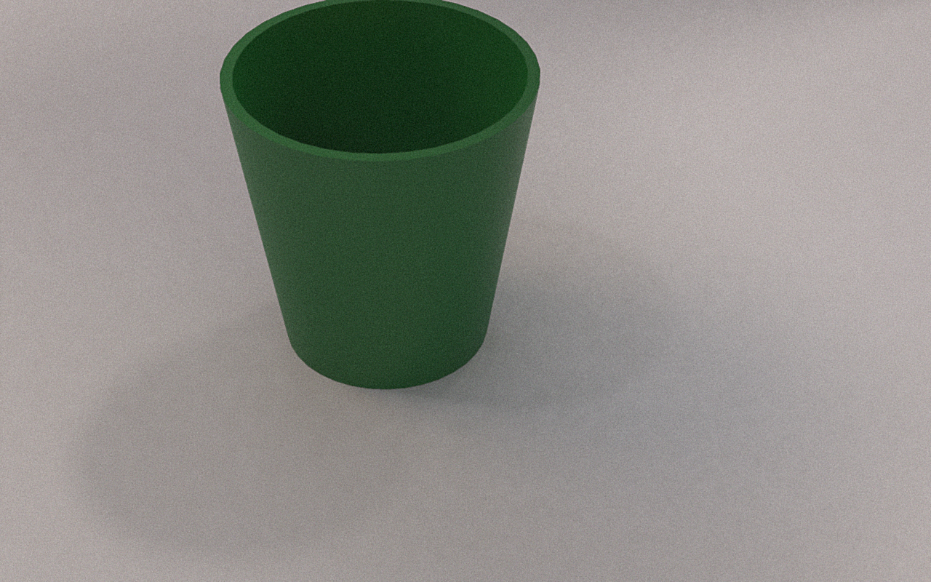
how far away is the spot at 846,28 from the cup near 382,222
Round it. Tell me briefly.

Around 26 centimeters.

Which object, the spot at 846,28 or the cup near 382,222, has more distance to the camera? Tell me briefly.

That's the spot at 846,28.

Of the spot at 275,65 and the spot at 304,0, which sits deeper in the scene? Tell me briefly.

The spot at 304,0 is deeper.

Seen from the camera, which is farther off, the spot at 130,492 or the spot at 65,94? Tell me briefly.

It's the spot at 65,94.

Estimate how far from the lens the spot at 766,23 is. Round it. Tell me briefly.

Roughly 58 centimeters from the viewpoint.

